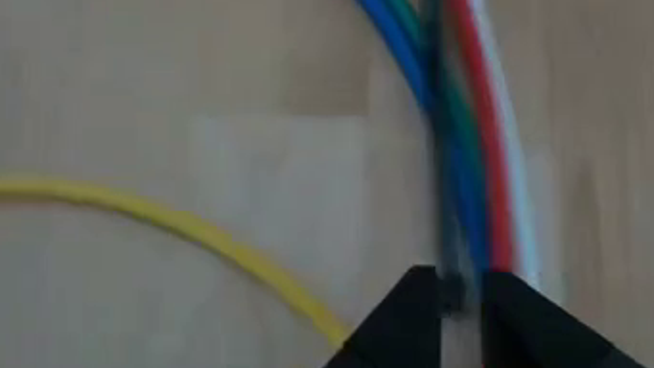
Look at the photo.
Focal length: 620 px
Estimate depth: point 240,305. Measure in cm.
I'd estimate 14.3 centimetres.
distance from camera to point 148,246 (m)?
Around 0.151 metres.
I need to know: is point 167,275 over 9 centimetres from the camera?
yes
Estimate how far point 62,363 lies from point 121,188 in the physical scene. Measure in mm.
Somewhere around 42 millimetres.
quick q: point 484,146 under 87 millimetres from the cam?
no
